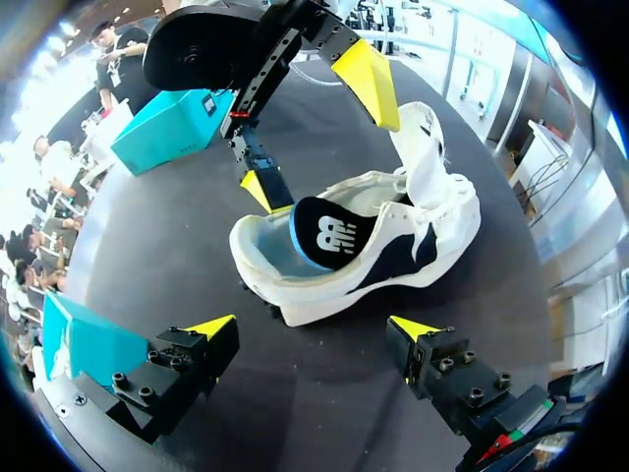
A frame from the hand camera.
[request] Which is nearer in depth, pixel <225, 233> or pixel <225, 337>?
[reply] pixel <225, 337>
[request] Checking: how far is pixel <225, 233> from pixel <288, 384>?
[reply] approximately 21.7 centimeters
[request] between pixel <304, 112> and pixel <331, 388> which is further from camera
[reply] pixel <304, 112>
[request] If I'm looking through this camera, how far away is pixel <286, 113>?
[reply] approximately 42.0 centimeters
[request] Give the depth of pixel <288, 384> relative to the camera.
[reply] approximately 18.4 centimeters
